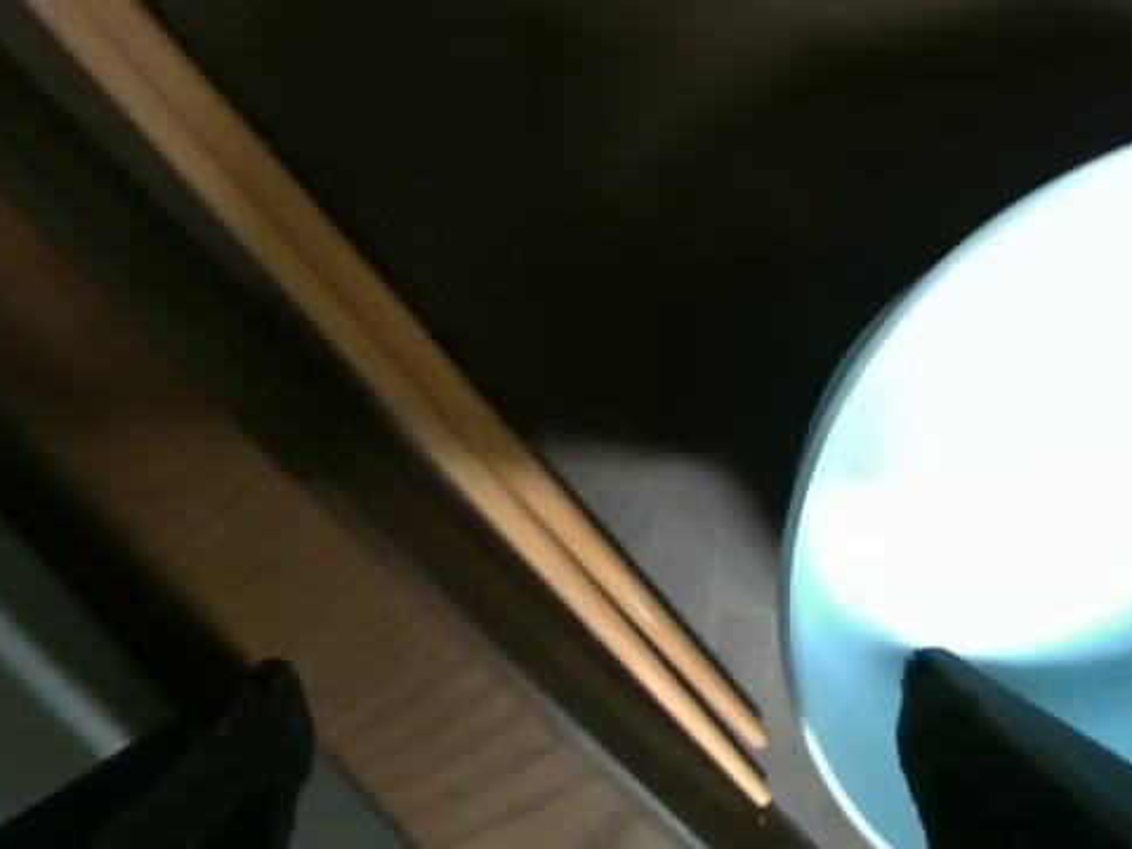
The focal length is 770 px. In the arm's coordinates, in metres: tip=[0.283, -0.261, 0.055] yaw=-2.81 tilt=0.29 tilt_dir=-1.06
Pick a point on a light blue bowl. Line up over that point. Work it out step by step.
Light blue bowl: pixel (1067, 498)
Where the gripper would land: (598, 545)
Gap right in the image ≈ 0.089 m
Gap up in the image ≈ 0.012 m
Image right, in the arm's axes = (cos(yaw), sin(yaw)) = (cos(-2.81), sin(-2.81)) = (-0.946, -0.326)
Image up, in the arm's axes = (-sin(yaw), cos(yaw)) = (0.326, -0.946)
Move = gap right * image right + gap up * image up = 0.089 * (-0.946, -0.326) + 0.012 * (0.326, -0.946) = (-0.080, -0.040) m
Goal = tip + move = (0.283, -0.261) + (-0.080, -0.040) = (0.203, -0.301) m
Distance to move = sqrt((-0.080)^2 + (-0.040)^2) = 0.089 m
Lined up to begin with (within 0.02 m)? 0.089 >= 0.02, so no
